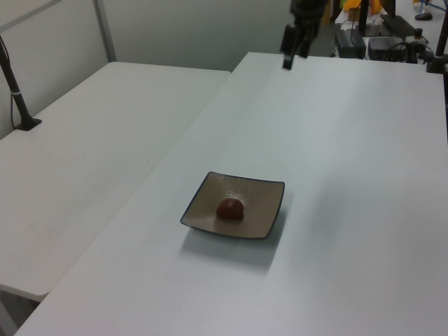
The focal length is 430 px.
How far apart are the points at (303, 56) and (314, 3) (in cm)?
16.5
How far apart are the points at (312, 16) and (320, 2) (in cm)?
3.2
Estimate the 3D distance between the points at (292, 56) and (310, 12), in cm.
9.8
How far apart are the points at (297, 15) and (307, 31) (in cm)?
4.5
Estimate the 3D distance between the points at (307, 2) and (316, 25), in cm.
11.9
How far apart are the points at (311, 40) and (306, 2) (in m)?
0.129
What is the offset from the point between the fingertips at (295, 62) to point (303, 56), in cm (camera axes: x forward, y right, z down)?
2.8, 2.5, -2.2
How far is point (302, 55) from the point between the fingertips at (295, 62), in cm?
4.4
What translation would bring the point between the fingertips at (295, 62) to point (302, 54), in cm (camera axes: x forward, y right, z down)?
2.7, 2.3, -2.7
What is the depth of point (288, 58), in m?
0.950
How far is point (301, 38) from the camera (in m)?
0.936
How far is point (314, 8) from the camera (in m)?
0.894
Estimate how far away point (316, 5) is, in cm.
89.1
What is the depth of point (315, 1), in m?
0.885
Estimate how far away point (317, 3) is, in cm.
89.0
